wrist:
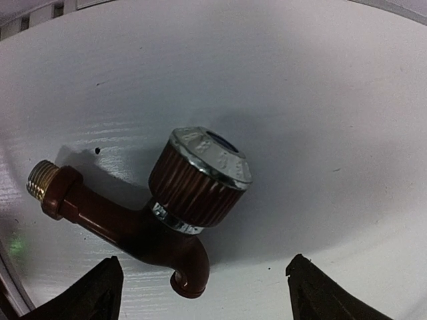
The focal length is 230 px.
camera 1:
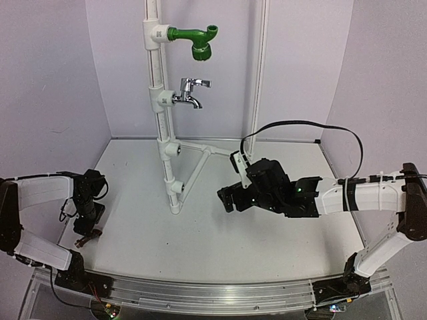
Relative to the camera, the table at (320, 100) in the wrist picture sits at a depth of 12.0 centimetres.
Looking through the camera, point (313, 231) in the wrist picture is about 13.4 centimetres away.
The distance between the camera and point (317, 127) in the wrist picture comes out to 12.2 centimetres.
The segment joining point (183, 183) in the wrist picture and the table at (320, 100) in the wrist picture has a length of 9.4 centimetres.
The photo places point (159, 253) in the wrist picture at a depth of 9.9 centimetres.
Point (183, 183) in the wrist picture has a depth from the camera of 8.3 centimetres.
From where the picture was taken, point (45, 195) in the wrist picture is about 8.8 centimetres away.
